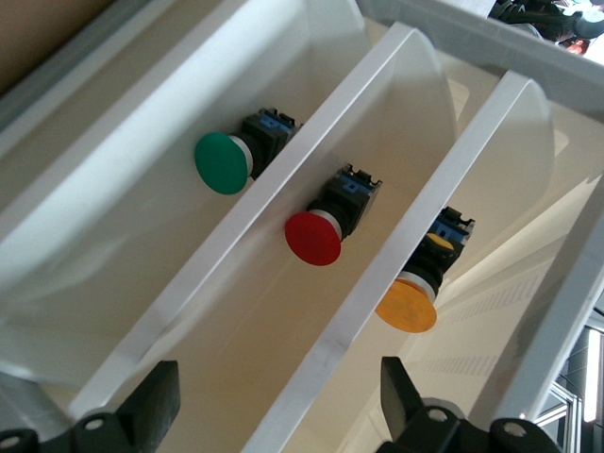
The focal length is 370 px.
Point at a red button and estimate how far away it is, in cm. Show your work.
Pixel: (313, 238)
Edge pixels: (293, 214), (332, 262)
Size in pixels = sqrt((332 - 293)^2 + (262 - 214)^2) = 62 px
True size ≈ 4.0 cm
Distance = focal length * true size / size in pixels = 370 * 4.0 / 62 = 23.9 cm
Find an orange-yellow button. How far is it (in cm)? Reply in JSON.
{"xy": [408, 302], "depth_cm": 20.4}
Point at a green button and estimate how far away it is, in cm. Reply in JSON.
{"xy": [224, 162], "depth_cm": 21.4}
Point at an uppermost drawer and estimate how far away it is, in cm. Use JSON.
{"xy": [481, 321], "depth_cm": 21.1}
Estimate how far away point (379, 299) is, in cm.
15.1
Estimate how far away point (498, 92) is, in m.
0.182
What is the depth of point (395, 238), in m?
0.159
